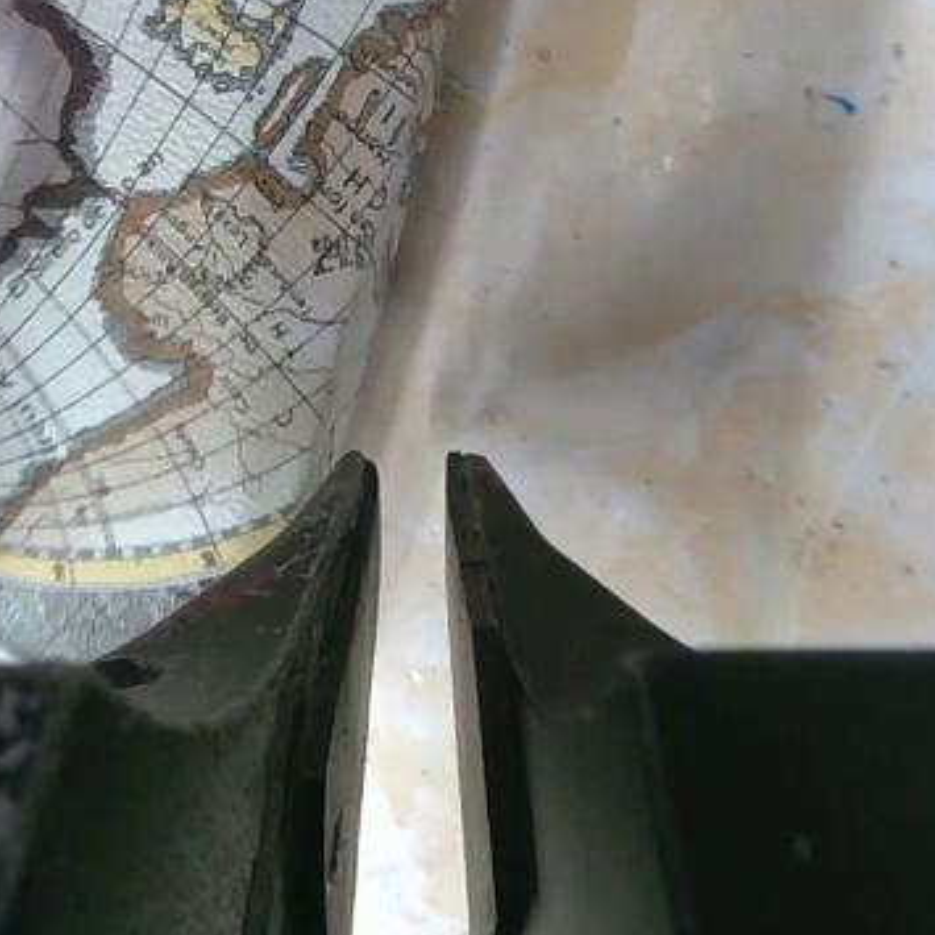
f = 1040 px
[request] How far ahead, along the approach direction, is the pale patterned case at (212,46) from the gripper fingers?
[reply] 1 in
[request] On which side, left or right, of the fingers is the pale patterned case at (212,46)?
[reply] Left
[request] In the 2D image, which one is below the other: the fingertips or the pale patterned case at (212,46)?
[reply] The fingertips
